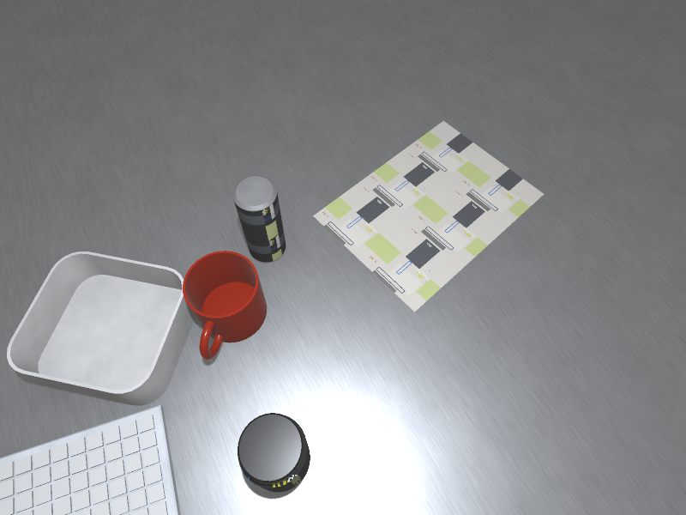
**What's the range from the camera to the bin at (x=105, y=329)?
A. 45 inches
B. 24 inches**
B.

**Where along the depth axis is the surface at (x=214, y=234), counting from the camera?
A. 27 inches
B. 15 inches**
A.

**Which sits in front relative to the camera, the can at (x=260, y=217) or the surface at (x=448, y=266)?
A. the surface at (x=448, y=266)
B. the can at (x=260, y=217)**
B.

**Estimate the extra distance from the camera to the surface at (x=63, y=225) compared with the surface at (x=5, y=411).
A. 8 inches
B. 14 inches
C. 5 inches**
C.

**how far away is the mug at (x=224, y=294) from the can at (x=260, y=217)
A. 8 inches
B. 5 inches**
B.

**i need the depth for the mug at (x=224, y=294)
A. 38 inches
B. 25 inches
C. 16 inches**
B.

